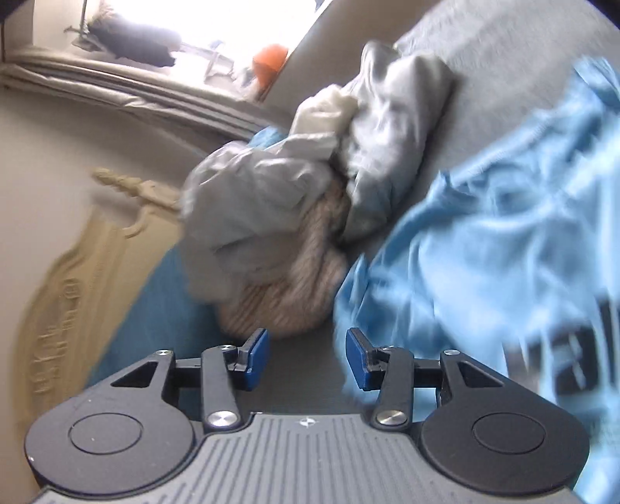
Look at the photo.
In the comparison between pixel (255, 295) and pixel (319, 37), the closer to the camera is pixel (255, 295).
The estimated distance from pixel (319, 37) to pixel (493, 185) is 127.3 cm.
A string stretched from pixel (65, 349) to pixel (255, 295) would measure 104.6 cm.
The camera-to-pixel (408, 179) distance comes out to 32.5 cm.
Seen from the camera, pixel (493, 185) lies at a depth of 21.4 cm.
